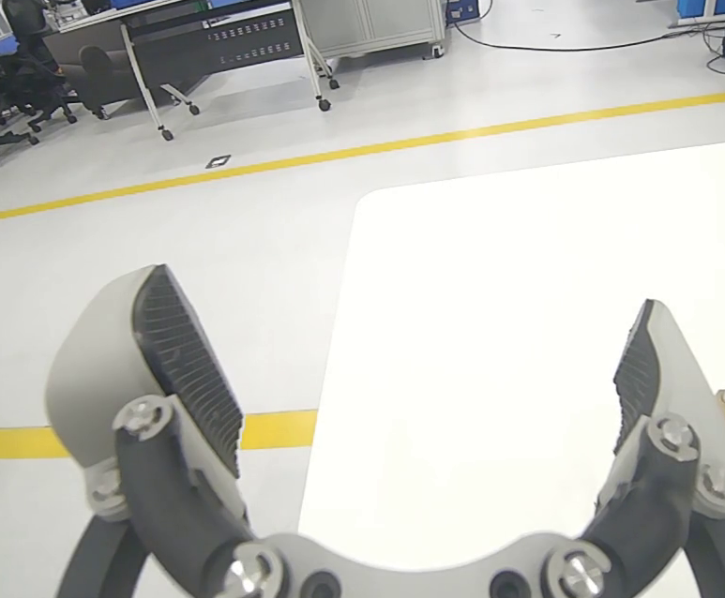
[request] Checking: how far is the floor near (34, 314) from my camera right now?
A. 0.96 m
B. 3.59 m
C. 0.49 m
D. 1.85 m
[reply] D
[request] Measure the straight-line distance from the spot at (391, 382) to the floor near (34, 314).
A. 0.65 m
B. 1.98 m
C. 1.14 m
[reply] B
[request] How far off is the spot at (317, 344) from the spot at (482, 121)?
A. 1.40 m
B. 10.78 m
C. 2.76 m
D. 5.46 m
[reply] A
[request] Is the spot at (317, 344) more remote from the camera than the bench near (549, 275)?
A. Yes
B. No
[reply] A
